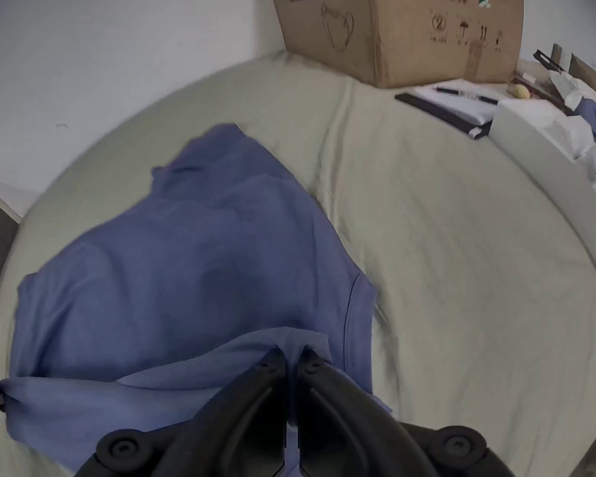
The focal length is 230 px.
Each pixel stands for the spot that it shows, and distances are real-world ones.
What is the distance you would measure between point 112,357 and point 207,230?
6.44 inches

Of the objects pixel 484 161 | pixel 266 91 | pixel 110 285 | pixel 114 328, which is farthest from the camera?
pixel 266 91

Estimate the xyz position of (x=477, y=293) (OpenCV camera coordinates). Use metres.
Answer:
(0.143, 0.041, 0.148)

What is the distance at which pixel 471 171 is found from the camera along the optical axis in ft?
0.72

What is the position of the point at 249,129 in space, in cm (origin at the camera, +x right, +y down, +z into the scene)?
(-7.3, -16.8, 33.4)

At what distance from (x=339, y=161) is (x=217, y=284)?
0.595ft

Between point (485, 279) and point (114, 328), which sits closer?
point (485, 279)

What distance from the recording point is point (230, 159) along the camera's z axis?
0.894 feet

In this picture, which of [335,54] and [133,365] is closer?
[133,365]

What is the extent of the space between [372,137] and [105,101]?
37.26 inches

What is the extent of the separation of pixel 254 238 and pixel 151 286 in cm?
11.5

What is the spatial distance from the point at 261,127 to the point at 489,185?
317 mm

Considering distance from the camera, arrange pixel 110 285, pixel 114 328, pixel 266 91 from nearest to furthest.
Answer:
pixel 114 328 < pixel 110 285 < pixel 266 91

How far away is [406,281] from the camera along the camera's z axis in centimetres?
16.6

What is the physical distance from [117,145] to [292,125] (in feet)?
1.72

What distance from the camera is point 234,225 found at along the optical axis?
0.716 ft

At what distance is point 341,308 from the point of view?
15.6 cm

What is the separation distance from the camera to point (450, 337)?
13.6 cm

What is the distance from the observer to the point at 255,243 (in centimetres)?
20.3

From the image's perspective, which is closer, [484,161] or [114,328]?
[114,328]

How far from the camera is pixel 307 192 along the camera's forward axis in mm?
228

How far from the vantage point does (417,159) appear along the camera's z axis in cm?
24.1

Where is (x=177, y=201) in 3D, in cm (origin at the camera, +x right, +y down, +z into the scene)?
(-14.1, -4.6, 25.1)
